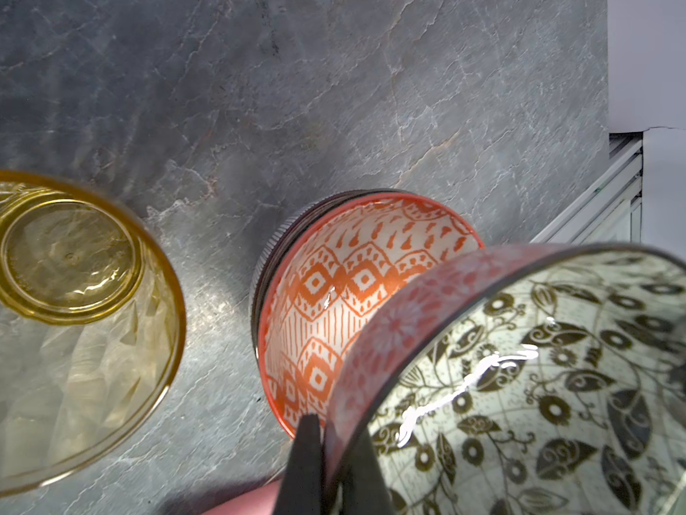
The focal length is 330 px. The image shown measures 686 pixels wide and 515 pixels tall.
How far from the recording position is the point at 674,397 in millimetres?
108

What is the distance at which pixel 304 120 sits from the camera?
201 millimetres

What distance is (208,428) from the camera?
0.711ft

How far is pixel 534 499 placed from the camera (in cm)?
12.7

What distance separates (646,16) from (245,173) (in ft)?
1.364

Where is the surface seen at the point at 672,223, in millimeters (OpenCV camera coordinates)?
(443, -44, 473)

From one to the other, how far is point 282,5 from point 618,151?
0.467 meters

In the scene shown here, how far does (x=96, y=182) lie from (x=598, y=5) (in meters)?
0.451

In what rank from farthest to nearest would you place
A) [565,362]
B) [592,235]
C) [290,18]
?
[592,235]
[290,18]
[565,362]

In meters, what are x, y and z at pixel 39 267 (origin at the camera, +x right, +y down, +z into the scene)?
(-0.143, 0.004, 0.148)

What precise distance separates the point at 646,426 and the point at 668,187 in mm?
485

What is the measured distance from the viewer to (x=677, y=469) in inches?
4.30

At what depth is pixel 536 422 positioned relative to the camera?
0.430 feet

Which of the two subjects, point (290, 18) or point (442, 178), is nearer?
point (290, 18)

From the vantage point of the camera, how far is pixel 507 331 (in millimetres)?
129

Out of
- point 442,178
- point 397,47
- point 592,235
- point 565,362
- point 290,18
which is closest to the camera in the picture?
point 565,362

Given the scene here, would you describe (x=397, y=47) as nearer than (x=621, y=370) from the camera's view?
No

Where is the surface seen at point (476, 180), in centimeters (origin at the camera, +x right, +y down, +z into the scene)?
(11.6, -6.3, 29.6)

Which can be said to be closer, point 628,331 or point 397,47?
point 628,331

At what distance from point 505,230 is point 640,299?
0.815ft

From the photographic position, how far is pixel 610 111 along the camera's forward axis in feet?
1.413

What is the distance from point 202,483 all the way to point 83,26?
0.254 meters

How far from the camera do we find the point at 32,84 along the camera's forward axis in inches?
5.26
